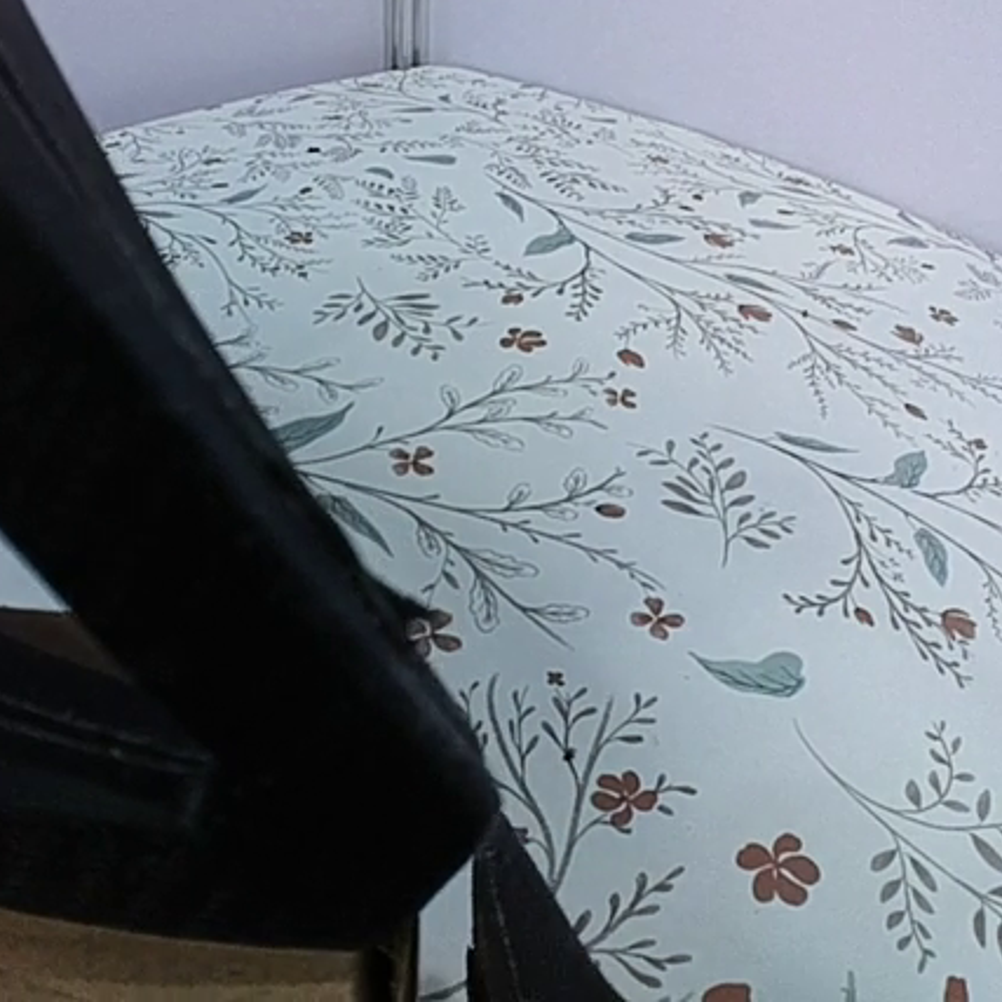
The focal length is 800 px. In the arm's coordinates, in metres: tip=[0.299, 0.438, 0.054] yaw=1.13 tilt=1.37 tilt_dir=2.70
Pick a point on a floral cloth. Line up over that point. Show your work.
Floral cloth: pixel (745, 472)
Going straight down, the gripper lands at: (401, 949)
Error right in the picture ~ 0.106 m
Error up in the picture ~ 0.129 m
Picture right, in the arm's axes = (cos(yaw), sin(yaw)) = (cos(1.13), sin(1.13)) = (0.427, 0.904)
Picture up, in the arm's axes = (-sin(yaw), cos(yaw)) = (-0.904, 0.427)
Move = error right * picture right + error up * picture up = 0.106 * (0.427, 0.904) + 0.129 * (-0.904, 0.427) = (-0.071, 0.151) m
Goal = tip + move = (0.299, 0.438) + (-0.071, 0.151) = (0.228, 0.589) m
Length of the move = sqrt((-0.071)**2 + 0.151**2) = 0.167 m
Lined up to begin with (within 0.02 m)? 0.167 >= 0.02, so no
